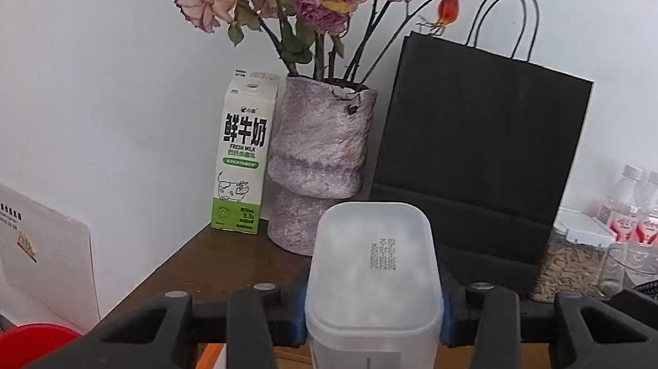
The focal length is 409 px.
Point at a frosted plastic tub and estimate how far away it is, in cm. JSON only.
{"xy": [372, 284], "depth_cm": 11.8}
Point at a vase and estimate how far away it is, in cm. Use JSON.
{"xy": [320, 142], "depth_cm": 51.2}
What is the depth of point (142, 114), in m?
0.655
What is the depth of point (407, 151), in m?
0.522
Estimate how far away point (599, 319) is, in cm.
8.6
